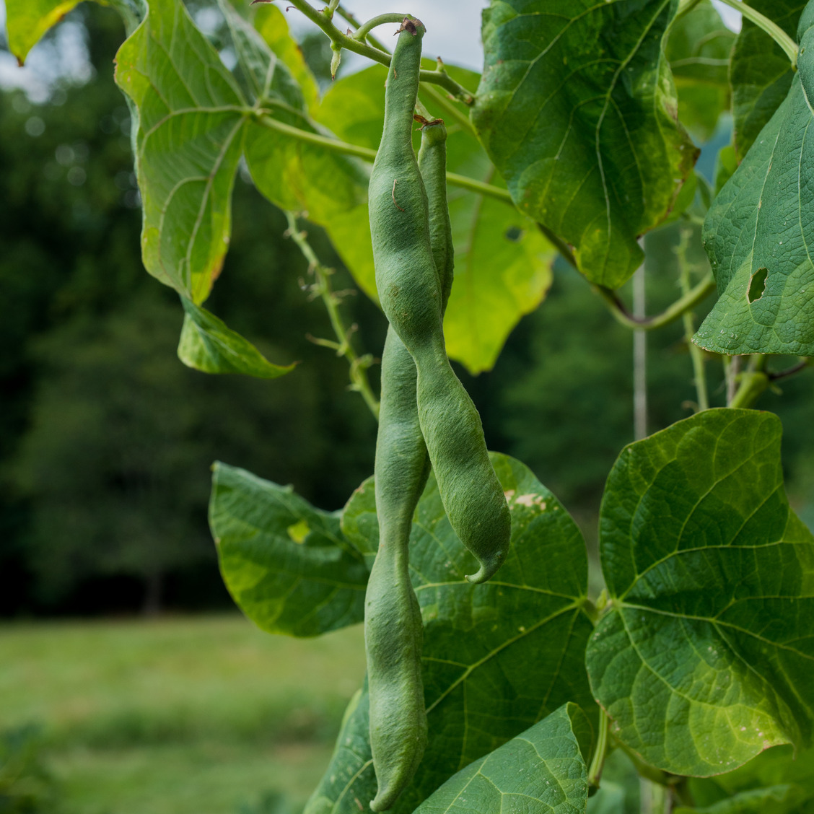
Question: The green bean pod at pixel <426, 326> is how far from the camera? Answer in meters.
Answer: 0.317

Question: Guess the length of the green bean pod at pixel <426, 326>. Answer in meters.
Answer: 0.140

